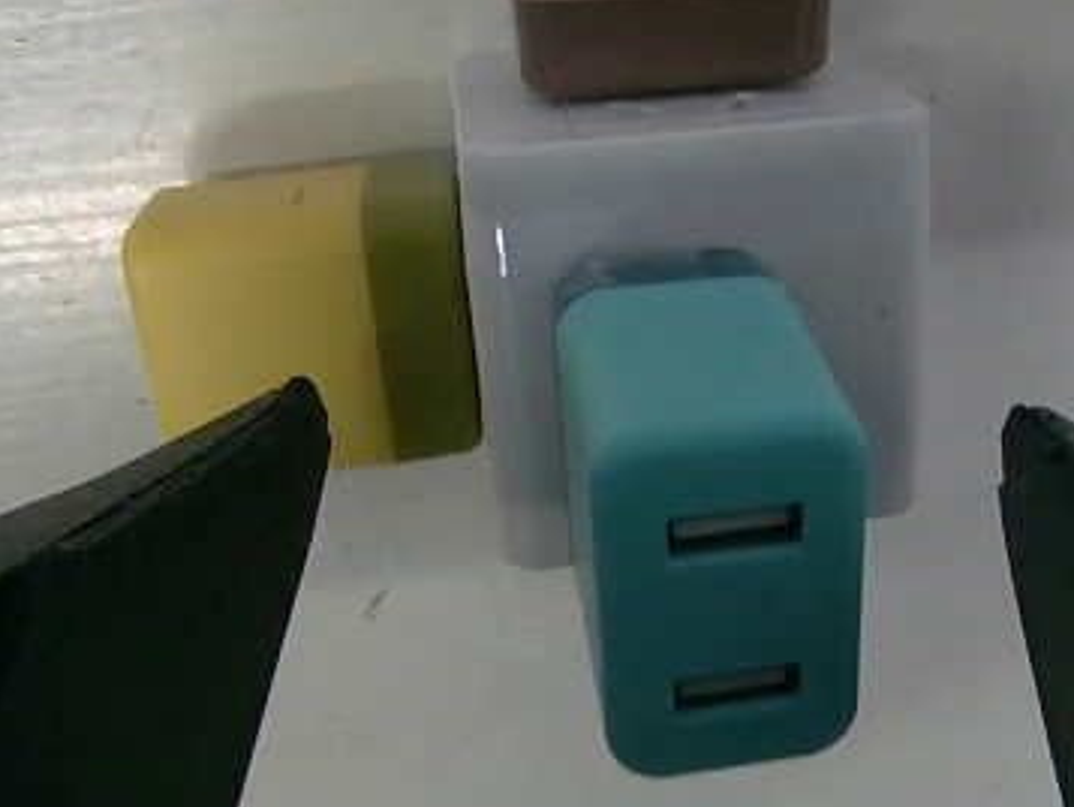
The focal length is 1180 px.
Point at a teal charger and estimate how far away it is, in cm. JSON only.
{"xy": [717, 444], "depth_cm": 10.4}
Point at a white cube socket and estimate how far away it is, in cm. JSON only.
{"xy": [804, 173], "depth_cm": 14.2}
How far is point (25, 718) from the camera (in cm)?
8.5
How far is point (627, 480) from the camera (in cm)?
10.3
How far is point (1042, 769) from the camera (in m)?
0.277
